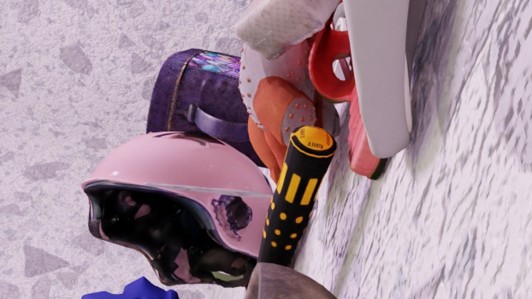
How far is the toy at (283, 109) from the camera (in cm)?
73.8
